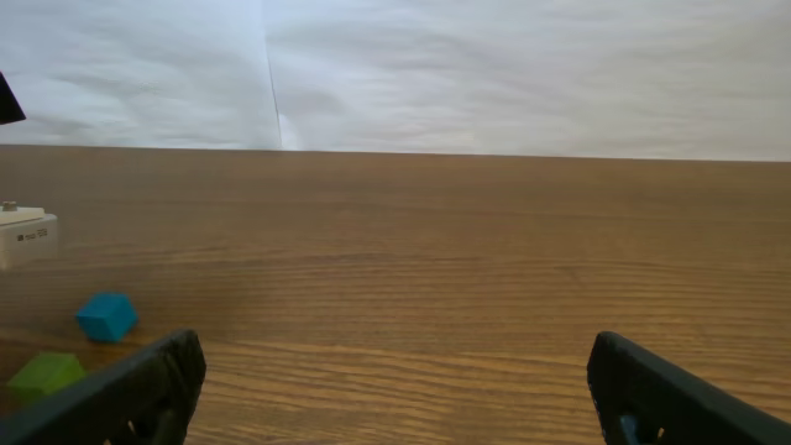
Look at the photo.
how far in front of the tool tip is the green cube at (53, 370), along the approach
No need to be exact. 0.11 meters
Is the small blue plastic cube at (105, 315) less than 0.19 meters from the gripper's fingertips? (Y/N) N
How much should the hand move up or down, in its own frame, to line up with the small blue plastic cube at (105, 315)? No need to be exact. 0.13 meters down
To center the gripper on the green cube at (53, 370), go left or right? Left
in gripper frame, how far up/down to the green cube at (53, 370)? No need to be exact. 0.13 meters down
